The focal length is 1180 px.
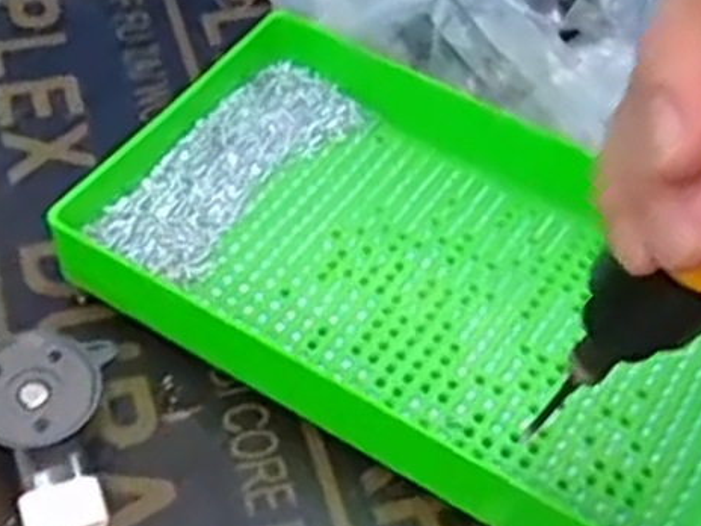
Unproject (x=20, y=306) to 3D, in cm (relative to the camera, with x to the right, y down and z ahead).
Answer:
(-12.3, 1.6, 43.5)

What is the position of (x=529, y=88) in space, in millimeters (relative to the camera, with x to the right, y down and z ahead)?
(68, -66, 454)

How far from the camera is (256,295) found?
1.407 ft

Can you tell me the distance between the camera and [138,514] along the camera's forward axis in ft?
1.245

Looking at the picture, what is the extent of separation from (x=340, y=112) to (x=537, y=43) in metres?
0.086

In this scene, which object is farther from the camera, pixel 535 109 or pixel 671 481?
pixel 535 109

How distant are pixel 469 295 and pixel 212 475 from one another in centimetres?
11.7

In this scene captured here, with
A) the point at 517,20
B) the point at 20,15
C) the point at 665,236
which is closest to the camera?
the point at 665,236

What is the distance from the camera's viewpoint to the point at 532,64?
450 millimetres

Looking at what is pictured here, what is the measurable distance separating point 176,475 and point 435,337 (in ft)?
0.344

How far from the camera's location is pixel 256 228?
450 mm

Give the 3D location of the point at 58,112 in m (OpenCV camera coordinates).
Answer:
(-0.125, -0.064, 0.500)

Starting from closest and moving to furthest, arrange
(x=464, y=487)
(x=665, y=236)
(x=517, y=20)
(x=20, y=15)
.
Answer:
(x=665, y=236), (x=464, y=487), (x=517, y=20), (x=20, y=15)

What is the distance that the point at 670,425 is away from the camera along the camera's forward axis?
15.93 inches

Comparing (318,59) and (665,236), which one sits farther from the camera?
(318,59)

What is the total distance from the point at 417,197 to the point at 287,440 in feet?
0.393

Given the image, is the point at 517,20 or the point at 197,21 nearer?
the point at 517,20

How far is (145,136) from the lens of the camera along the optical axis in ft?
1.502

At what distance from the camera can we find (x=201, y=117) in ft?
1.552

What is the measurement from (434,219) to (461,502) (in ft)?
0.412

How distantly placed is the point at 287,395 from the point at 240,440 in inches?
1.01

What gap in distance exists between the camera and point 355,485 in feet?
1.293

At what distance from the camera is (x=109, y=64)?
0.525 meters
